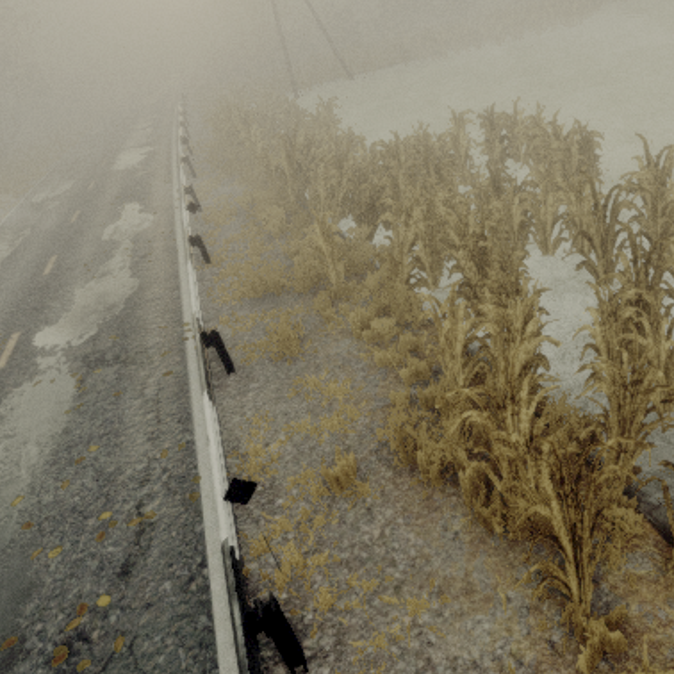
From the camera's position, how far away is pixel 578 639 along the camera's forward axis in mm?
4756

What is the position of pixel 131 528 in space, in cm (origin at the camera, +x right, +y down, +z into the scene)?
(-233, 214, 709)

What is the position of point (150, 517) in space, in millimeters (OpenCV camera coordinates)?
(-2129, 2043, 7135)

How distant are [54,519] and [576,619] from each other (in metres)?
6.05

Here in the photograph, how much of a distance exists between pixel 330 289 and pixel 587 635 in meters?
6.82

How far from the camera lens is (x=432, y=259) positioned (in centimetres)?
1006

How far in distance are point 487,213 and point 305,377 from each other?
473cm

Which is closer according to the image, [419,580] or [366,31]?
[419,580]

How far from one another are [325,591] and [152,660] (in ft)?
5.30

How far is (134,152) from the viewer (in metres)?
30.0

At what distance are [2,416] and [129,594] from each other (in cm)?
523

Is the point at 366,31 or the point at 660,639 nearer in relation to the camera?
the point at 660,639

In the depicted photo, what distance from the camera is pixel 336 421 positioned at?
7.62 m

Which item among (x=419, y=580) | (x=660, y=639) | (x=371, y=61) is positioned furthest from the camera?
(x=371, y=61)

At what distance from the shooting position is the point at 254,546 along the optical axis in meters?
6.40

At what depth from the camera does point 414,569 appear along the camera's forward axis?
5.75 m

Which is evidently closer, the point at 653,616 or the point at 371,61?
the point at 653,616

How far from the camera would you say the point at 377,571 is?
5872 millimetres

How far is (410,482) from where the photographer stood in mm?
6559

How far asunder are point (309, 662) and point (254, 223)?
11.9 meters

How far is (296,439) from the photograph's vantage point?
781cm

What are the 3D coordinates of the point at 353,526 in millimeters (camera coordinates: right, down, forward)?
(207, 1977, 6384)

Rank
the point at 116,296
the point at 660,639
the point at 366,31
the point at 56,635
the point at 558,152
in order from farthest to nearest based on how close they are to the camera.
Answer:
1. the point at 366,31
2. the point at 116,296
3. the point at 558,152
4. the point at 56,635
5. the point at 660,639
